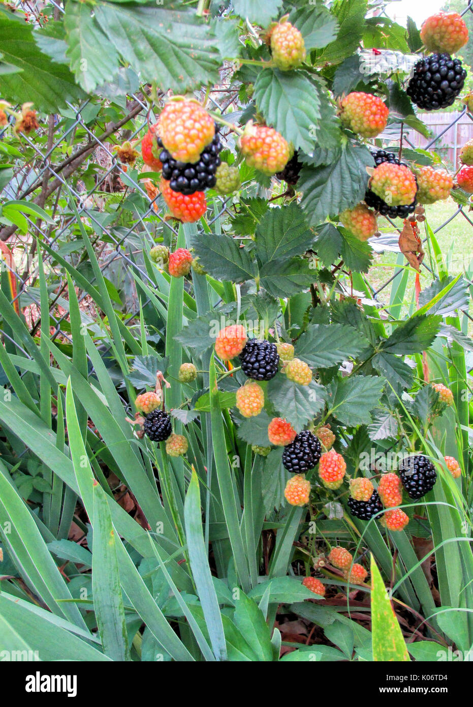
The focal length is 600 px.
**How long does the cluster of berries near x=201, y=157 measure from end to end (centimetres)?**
5.8 cm.

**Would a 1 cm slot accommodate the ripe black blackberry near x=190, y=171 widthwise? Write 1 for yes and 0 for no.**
0

